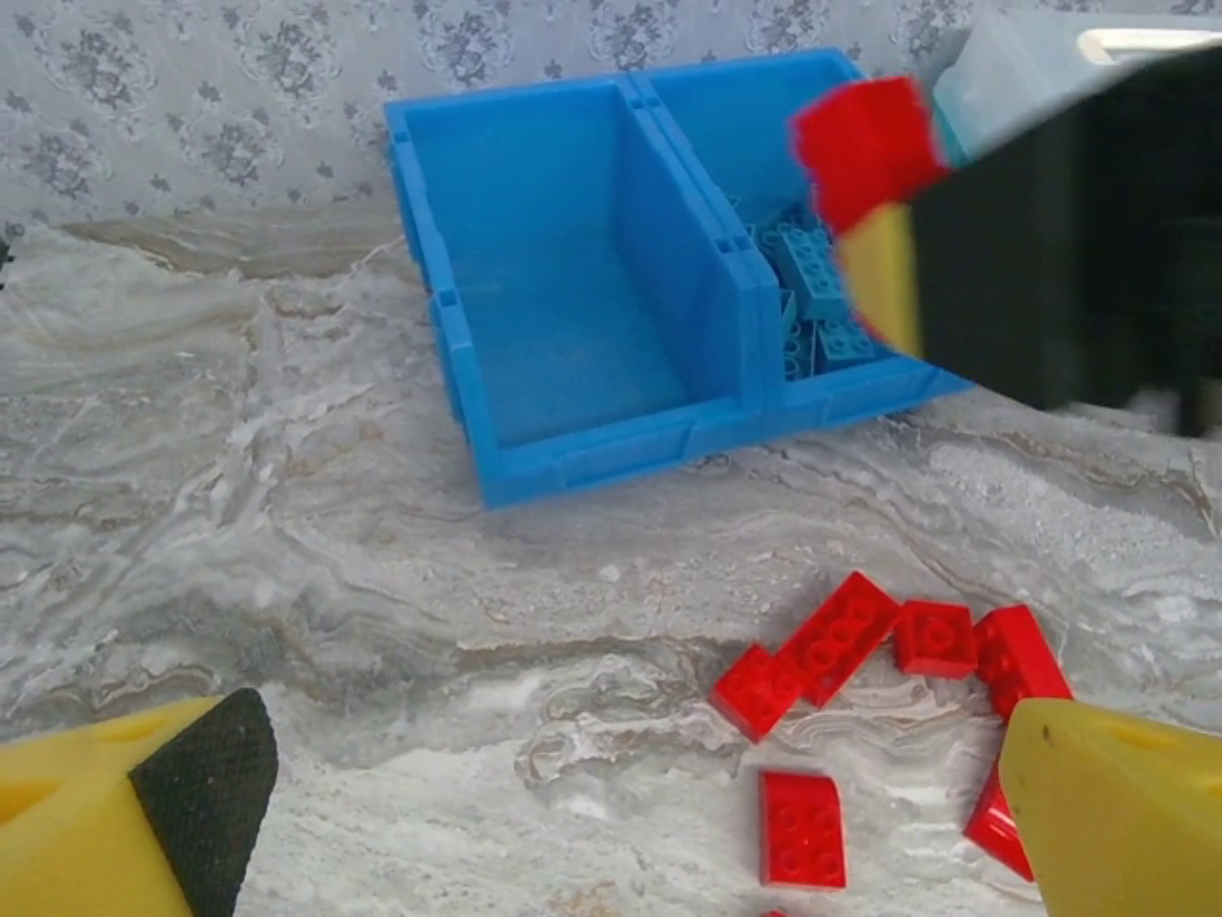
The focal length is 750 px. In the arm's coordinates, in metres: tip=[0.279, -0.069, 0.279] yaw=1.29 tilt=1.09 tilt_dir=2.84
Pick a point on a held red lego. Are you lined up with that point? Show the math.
Held red lego: pixel (869, 144)
Spot straight below the gripper: below the image
Gap right in the image ≈ 0.060 m
Gap up in the image ≈ 0.148 m
Image right, in the arm's axes = (cos(yaw), sin(yaw)) = (cos(1.29), sin(1.29)) = (0.277, 0.961)
Image up, in the arm's axes = (-sin(yaw), cos(yaw)) = (-0.961, 0.277)
Move = gap right * image right + gap up * image up = 0.060 * (0.277, 0.961) + 0.148 * (-0.961, 0.277) = (-0.126, 0.099) m
Goal = tip + move = (0.279, -0.069) + (-0.126, 0.099) = (0.153, 0.030) m
Length of the move = sqrt((-0.126)^2 + 0.099^2) = 0.160 m
Lined up (within 0.02 m)? 0.160 >= 0.02, so no
